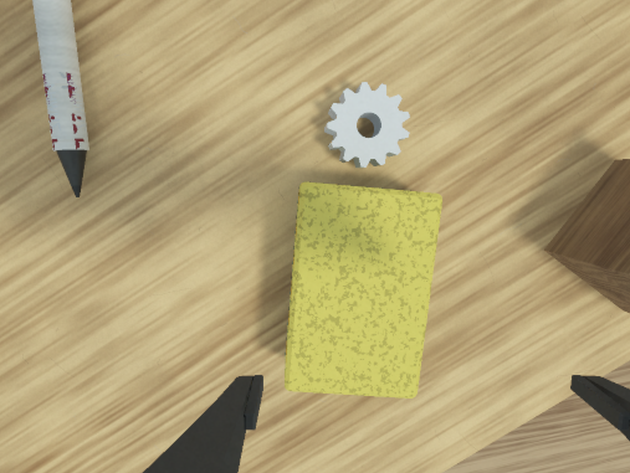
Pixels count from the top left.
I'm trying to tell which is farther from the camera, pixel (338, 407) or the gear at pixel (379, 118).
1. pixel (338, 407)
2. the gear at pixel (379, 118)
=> 1. pixel (338, 407)
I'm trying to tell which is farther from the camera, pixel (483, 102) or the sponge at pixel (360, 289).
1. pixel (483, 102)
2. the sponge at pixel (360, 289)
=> 1. pixel (483, 102)
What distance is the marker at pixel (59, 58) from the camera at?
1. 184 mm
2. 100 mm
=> 1. 184 mm
